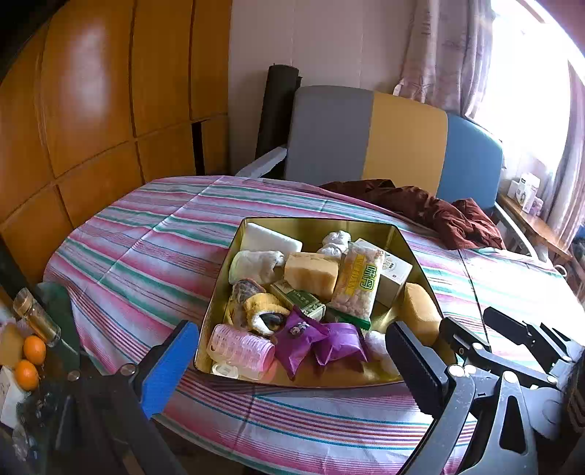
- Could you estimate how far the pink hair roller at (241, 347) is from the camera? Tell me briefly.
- 212 mm or so.
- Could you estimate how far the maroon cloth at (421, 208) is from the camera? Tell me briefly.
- 477 mm or so.
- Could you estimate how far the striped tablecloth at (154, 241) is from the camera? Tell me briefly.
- 405 mm or so.
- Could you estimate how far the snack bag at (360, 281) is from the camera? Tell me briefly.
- 261 mm or so.
